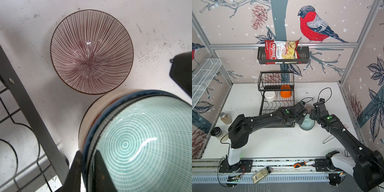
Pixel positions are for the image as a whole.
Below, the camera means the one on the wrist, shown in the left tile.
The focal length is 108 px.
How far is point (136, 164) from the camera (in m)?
0.12
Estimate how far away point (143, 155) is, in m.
0.12
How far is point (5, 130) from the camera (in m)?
0.17
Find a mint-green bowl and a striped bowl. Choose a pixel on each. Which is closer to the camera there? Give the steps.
Mint-green bowl: at (150, 146), depth ≈ 12.4 cm
Striped bowl: at (91, 51), depth ≈ 19.3 cm
Comparison: 12.4 < 19.3
Closer: mint-green bowl
